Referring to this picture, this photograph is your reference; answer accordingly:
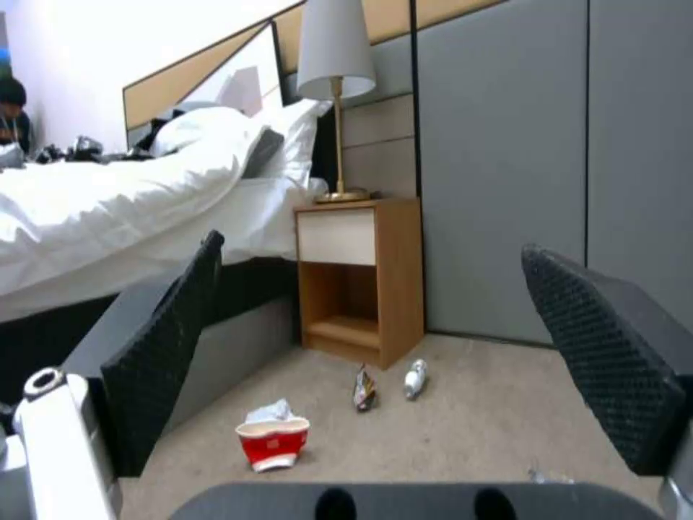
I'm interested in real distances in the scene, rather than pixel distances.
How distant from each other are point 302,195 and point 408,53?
590 millimetres

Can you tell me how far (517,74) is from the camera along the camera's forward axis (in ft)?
3.90

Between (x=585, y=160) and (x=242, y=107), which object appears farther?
(x=242, y=107)

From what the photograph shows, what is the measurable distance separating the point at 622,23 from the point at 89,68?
135.49 inches

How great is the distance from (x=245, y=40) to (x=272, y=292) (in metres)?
1.02

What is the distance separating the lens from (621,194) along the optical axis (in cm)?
106.9

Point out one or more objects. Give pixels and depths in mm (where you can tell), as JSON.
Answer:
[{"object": "wrapper", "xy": [364, 388], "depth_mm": 999}, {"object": "small bottle", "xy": [414, 379], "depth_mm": 1001}, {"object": "white tissue", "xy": [269, 412]}, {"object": "lamp", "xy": [336, 87], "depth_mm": 1353}, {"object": "red-and-white carton", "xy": [273, 443], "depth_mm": 780}]

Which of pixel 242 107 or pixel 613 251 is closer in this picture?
pixel 613 251

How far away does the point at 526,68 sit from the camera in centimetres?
116.9

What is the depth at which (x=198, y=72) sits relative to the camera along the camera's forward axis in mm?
2001

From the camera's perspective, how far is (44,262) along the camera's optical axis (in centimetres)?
69.1

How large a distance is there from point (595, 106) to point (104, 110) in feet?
10.48

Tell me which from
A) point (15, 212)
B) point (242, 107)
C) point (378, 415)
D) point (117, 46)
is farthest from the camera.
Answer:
point (117, 46)

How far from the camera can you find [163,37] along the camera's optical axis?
2.22m

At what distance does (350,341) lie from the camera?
1.27 m

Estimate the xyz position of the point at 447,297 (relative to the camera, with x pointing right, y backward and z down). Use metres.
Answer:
(0.397, -1.409, 0.116)

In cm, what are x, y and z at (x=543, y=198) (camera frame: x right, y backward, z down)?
(66.4, -118.5, -15.5)

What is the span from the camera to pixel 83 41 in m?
2.81
